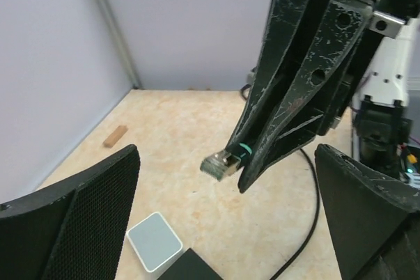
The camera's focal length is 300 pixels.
Question: What distance lies between the pale grey-blue card @ (154, 241) and the tips of the gripper?
1. 45 centimetres 2. 90 centimetres 3. 22 centimetres 4. 181 centimetres
Answer: 1.

